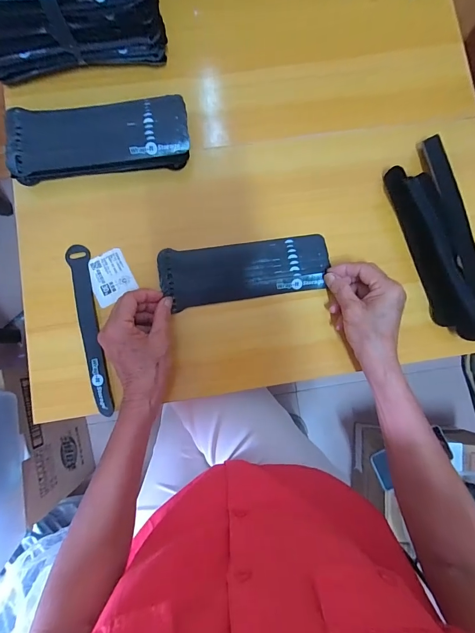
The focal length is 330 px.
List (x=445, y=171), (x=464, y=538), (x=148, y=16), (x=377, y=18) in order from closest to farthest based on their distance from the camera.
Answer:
(x=464, y=538), (x=148, y=16), (x=445, y=171), (x=377, y=18)

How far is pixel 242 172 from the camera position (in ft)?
1.393

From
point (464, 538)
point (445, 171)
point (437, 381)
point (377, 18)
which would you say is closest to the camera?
point (464, 538)

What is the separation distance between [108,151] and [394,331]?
1.230 ft

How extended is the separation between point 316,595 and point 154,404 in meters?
0.200

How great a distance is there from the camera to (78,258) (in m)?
0.385

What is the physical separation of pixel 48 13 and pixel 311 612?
564 mm

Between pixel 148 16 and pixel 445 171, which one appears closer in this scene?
pixel 148 16

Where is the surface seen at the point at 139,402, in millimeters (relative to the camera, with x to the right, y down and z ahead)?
(-96, 84, 322)

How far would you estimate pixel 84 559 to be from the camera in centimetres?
28.3

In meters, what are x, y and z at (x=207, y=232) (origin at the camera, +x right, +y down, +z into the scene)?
(-0.039, -0.111, 0.433)

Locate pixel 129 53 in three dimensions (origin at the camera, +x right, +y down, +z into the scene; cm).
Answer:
(-13.0, -31.8, 39.8)

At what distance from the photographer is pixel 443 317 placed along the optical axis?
38.8 cm

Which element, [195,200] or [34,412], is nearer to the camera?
[34,412]

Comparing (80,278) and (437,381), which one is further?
(437,381)

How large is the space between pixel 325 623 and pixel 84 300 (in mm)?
355

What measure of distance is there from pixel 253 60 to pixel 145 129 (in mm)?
223

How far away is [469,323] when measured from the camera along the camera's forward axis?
0.367m

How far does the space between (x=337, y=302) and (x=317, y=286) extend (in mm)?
31

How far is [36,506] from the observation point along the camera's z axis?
595 millimetres

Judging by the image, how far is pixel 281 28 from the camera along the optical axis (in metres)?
0.460

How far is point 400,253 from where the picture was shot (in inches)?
15.99

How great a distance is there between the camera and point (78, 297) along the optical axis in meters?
0.376
